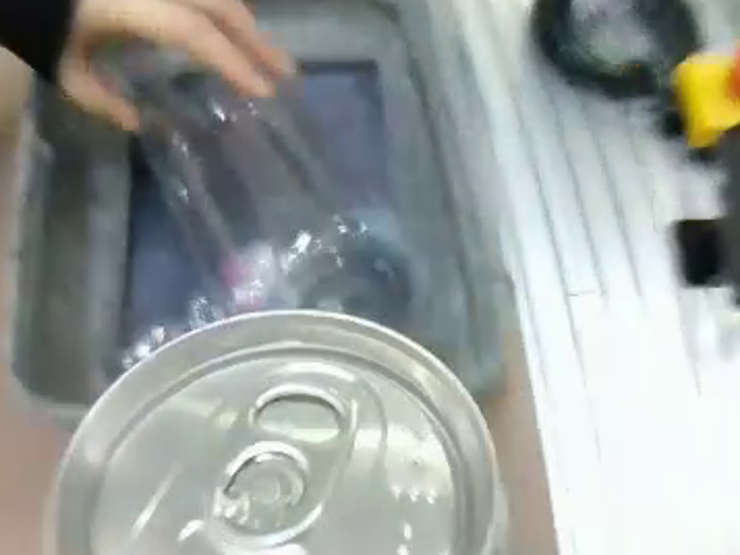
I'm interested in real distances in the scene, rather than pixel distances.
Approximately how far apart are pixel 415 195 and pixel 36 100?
0.713ft

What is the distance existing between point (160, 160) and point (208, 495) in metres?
0.357

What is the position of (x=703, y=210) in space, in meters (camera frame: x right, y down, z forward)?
(0.283, -0.060, 0.595)

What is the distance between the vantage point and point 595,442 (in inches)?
20.51

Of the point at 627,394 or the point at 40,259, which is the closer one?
the point at 40,259

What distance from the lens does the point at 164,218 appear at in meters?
0.434

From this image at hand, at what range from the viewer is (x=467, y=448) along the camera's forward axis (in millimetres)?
101

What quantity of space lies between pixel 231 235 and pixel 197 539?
329mm

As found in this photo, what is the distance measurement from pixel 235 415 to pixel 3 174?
443mm

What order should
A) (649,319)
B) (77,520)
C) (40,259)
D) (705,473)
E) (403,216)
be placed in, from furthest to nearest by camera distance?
(649,319) → (705,473) → (403,216) → (40,259) → (77,520)

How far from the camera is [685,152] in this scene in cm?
61.7

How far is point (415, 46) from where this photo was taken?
1.395 ft

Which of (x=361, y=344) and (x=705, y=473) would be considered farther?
(x=705, y=473)

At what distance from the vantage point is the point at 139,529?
9.2 cm

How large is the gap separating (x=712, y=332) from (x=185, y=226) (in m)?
0.402

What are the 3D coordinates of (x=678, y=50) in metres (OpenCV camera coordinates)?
(0.286, -0.211, 0.635)

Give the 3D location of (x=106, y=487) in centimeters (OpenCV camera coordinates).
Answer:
(-3.6, 2.9, 9.6)

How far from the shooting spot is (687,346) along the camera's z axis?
54.7 cm

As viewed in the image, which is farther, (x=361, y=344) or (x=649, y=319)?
(x=649, y=319)

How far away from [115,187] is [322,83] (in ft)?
0.480

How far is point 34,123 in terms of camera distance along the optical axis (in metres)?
0.352

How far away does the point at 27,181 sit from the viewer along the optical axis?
0.338m

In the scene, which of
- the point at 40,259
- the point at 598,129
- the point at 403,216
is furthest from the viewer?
the point at 598,129
